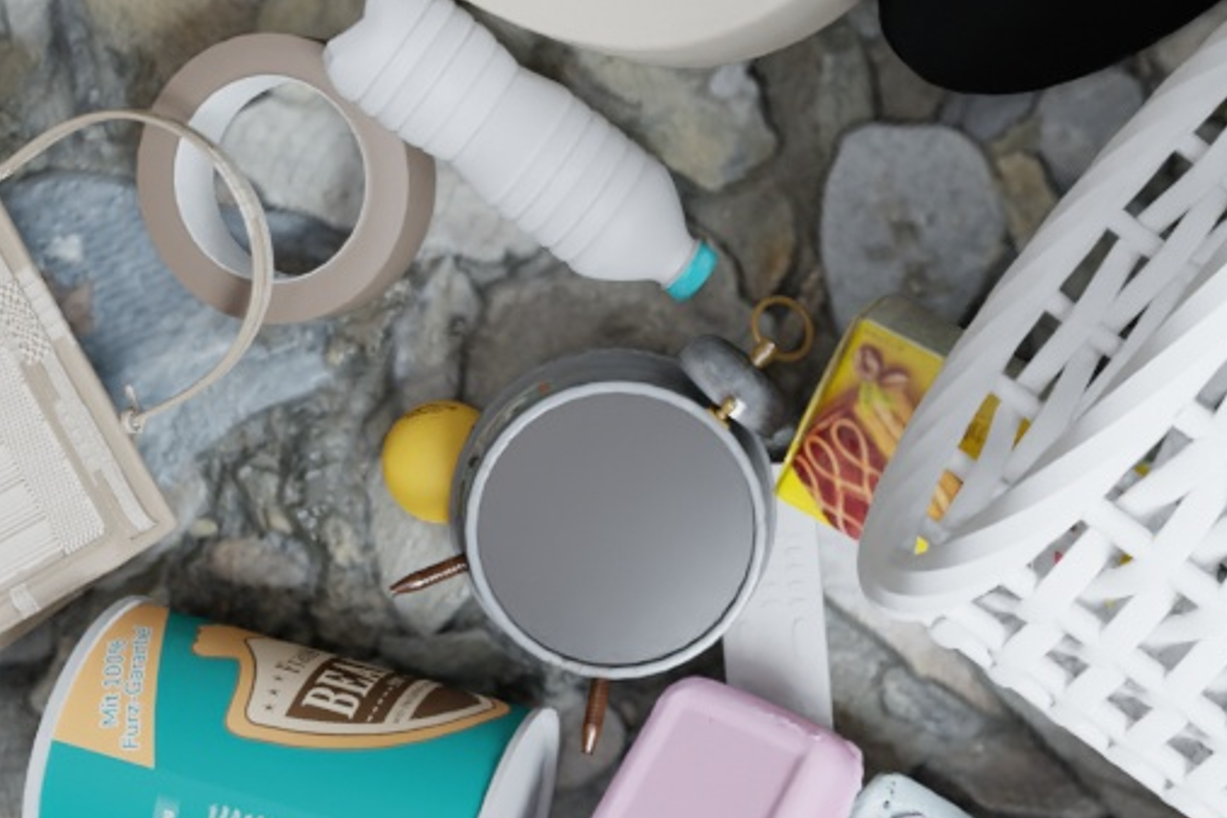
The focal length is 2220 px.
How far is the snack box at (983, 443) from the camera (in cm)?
66.7
